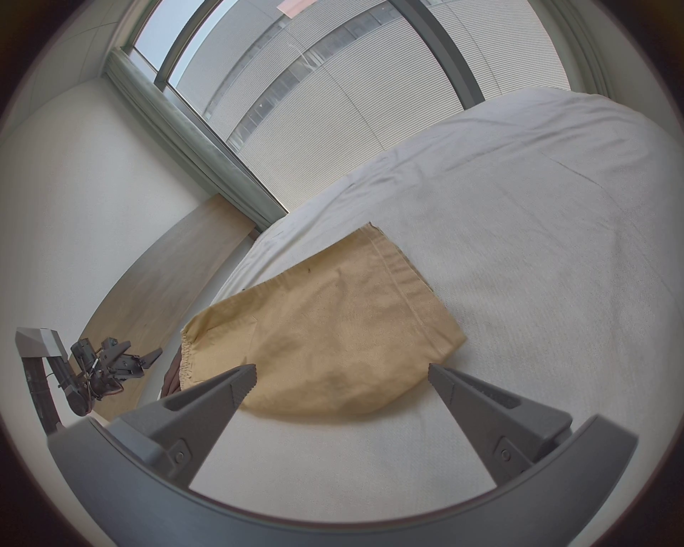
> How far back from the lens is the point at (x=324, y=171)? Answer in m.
About 1.084 metres from the camera.
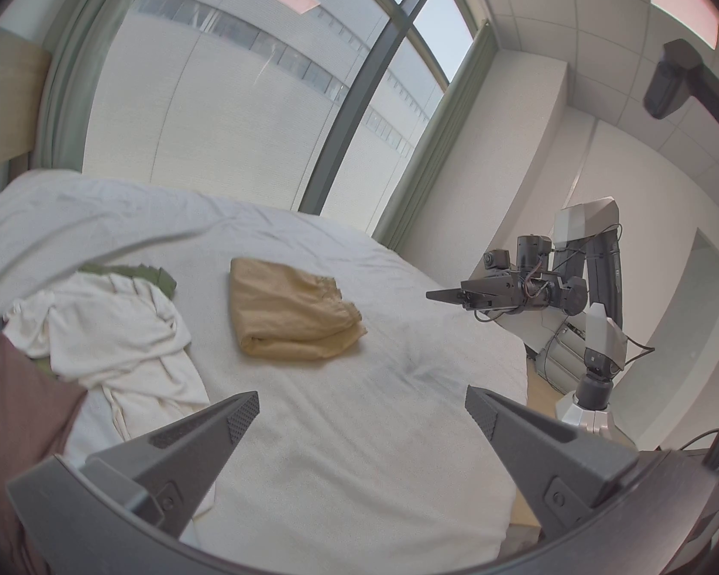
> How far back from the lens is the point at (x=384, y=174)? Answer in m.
About 1.722 metres from the camera.
